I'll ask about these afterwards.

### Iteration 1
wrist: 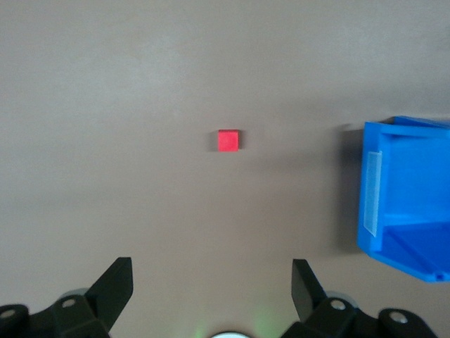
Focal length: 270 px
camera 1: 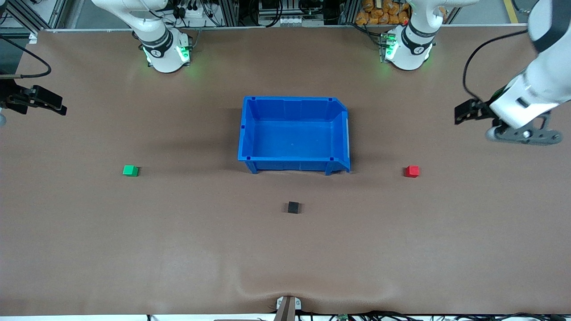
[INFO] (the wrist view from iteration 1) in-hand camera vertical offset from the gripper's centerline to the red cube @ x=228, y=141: up by 88 mm
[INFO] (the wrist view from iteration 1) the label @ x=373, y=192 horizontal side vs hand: right

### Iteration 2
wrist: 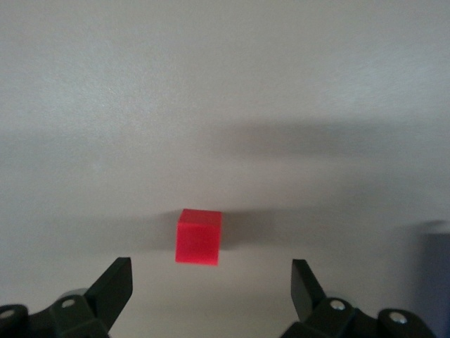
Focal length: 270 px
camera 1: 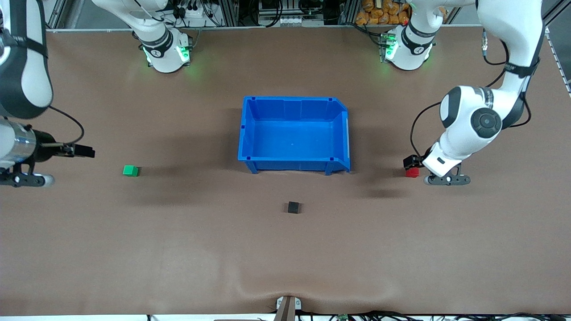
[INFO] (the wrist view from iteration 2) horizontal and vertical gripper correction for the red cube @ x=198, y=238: left by 10 mm, up by 12 mm
